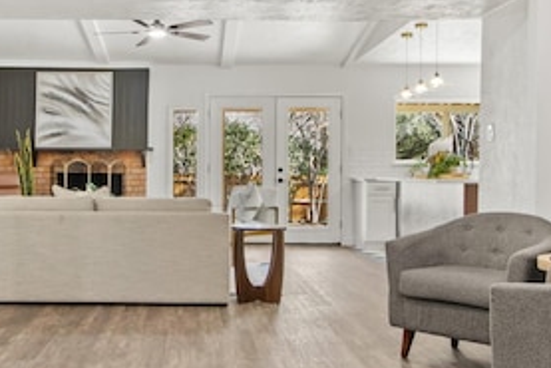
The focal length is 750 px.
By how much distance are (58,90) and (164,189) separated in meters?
2.09

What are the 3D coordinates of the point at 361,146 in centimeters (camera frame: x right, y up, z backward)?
(119, 55, -1105)

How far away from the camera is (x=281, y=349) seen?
4.42m

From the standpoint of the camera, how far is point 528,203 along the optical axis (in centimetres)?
499

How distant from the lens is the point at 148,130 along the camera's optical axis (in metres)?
10.7

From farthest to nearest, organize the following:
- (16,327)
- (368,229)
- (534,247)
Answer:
(368,229), (16,327), (534,247)

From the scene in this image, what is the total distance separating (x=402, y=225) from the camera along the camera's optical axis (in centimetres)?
999

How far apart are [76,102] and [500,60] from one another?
21.6 feet

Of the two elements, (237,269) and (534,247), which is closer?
(534,247)

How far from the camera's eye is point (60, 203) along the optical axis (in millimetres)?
5660

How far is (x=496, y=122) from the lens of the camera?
18.4 ft

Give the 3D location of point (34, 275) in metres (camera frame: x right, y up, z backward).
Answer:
(-1.83, -0.70, -5.50)

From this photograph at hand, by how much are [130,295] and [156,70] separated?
570 centimetres

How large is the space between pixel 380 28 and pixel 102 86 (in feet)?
13.5

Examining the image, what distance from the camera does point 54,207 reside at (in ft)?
18.4

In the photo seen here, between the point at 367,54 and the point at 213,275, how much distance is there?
5345 mm

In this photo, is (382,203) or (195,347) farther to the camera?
(382,203)

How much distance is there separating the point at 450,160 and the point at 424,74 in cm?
186

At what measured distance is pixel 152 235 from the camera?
5.63m

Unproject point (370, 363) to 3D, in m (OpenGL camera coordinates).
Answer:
(0.50, -0.97, -4.17)

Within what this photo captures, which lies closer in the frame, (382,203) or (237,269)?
(237,269)

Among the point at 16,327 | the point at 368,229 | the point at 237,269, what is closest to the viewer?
the point at 16,327

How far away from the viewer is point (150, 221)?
18.5 ft
